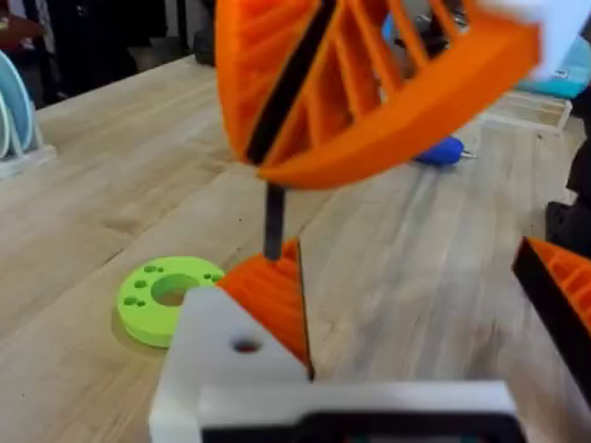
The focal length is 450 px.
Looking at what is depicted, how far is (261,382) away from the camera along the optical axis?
0.114 metres

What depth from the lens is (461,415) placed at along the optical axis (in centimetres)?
10.2

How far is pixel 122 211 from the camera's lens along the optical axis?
484 millimetres

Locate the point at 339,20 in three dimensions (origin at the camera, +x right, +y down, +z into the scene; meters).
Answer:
(0.009, -0.039, 0.087)

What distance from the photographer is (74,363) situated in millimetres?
327

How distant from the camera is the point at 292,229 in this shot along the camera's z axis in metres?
0.481

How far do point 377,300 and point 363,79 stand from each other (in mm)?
338

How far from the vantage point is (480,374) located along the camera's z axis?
1.134ft

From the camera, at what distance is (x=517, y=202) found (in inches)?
22.41

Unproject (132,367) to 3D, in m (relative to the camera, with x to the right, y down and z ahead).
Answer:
(-0.118, 0.106, 0.329)

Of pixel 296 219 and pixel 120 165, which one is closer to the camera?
pixel 296 219

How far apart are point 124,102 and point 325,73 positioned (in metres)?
0.703

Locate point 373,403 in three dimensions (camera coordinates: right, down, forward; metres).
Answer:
(0.019, 0.043, 0.105)

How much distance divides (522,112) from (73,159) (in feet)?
2.350

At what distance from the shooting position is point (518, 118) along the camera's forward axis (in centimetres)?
78.8

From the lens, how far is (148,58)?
2.420m

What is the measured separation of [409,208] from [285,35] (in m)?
0.459

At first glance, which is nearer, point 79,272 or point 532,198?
point 79,272

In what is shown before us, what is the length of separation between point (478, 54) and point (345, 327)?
1.063ft

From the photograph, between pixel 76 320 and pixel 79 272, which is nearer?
pixel 76 320

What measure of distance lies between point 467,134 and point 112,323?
613 millimetres

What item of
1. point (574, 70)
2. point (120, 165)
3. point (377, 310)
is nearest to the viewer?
point (377, 310)

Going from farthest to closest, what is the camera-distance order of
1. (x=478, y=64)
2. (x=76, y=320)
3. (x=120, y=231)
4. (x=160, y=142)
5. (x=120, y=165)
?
(x=160, y=142) → (x=120, y=165) → (x=120, y=231) → (x=76, y=320) → (x=478, y=64)
